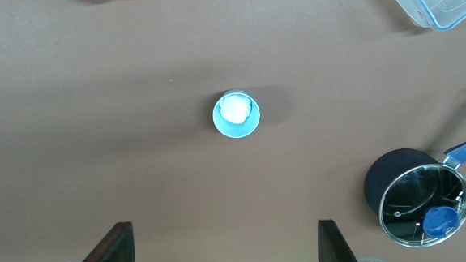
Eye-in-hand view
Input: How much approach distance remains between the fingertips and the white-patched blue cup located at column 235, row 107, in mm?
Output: About 416 mm.
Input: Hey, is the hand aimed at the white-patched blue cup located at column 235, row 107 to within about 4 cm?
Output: Yep.
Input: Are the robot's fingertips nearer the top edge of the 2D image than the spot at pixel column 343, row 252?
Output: Yep.
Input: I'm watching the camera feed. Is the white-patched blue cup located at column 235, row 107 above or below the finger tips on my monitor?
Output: Above.
